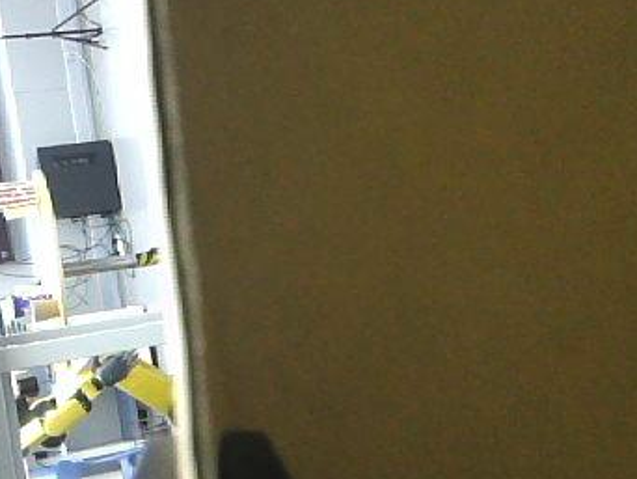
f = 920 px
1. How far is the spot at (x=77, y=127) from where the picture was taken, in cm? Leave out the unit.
553.2
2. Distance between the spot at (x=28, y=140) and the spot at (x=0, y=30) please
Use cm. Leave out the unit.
66.4
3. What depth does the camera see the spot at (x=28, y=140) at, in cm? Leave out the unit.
543.7
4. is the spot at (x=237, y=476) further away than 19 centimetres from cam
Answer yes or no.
No
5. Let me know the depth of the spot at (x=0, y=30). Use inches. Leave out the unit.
210.0
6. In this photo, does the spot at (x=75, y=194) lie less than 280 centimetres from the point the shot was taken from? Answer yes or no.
No
